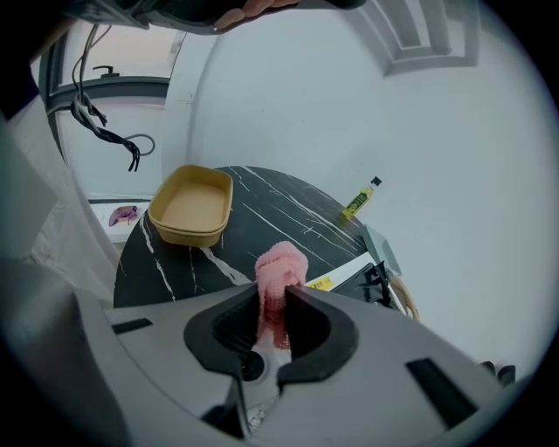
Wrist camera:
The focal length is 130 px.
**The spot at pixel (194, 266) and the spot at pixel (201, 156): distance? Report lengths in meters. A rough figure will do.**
0.59 m.

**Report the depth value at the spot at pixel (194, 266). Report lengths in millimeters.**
169 mm.

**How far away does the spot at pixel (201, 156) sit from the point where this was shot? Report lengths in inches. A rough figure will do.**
22 in.

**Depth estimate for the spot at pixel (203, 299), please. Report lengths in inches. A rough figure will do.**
3 in.

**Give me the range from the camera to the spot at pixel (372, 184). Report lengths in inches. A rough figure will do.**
18 in.

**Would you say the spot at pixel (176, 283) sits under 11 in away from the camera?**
Yep.

